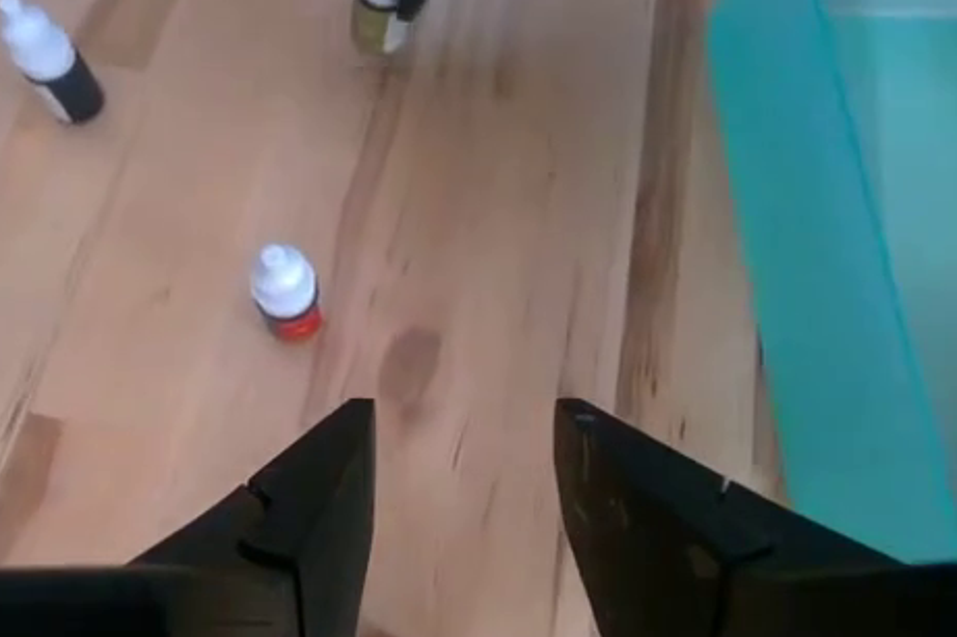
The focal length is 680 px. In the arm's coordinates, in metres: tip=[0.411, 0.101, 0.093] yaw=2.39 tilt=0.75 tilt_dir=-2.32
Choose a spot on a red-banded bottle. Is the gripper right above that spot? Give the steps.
Red-banded bottle: pixel (285, 291)
Where the gripper would land: (443, 499)
Error right in the image ~ -0.044 m
Error up in the image ~ 0.048 m
Image right, in the arm's axes = (cos(yaw), sin(yaw)) = (cos(2.39), sin(2.39)) = (-0.731, 0.683)
Image up, in the arm's axes = (-sin(yaw), cos(yaw)) = (-0.683, -0.731)
Move = error right * image right + error up * image up = -0.044 * (-0.731, 0.683) + 0.048 * (-0.683, -0.731) = (-0.001, -0.065) m
Goal = tip + move = (0.411, 0.101) + (-0.001, -0.065) = (0.410, 0.036) m
Length of the move = sqrt((-0.001)**2 + (-0.065)**2) = 0.065 m
Lined up (within 0.02 m)? 0.065 >= 0.02, so no
